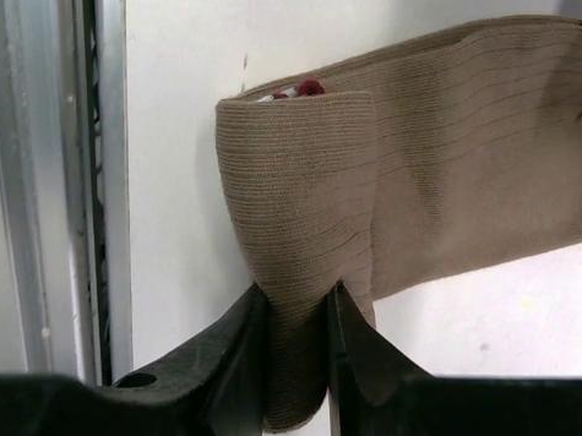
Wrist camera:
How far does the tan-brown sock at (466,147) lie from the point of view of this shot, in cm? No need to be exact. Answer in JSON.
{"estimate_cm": 15}
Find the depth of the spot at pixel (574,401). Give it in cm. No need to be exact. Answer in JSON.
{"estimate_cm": 3}
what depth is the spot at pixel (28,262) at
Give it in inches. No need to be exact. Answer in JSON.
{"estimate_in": 6}
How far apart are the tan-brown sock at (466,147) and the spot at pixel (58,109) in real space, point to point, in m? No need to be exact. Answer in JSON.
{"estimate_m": 0.12}
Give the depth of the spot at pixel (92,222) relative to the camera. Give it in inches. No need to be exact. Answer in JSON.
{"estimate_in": 6}
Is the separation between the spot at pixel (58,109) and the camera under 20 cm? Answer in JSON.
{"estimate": true}
